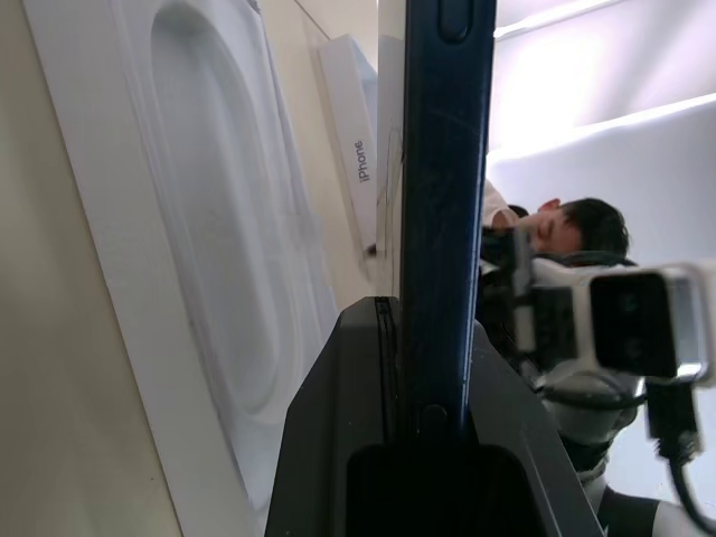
Length of the straight line joining the spot at pixel (649, 274) and the phone at (446, 167)? Reply in plain English. In the real scene, the spot at pixel (649, 274) and the phone at (446, 167) are separated by 0.147 metres, point to point.
Length of the straight line joining the spot at pixel (634, 344) and the spot at pixel (82, 303)? Reply in plain English. In the real scene, the spot at pixel (634, 344) and the spot at pixel (82, 303) are separated by 0.189 metres, point to point.
Length of the straight line joining the spot at pixel (344, 67) and the spot at pixel (66, 250)? Reply in plain English. In the real scene, the spot at pixel (344, 67) and the spot at pixel (66, 250) are separated by 0.332 metres, point to point.
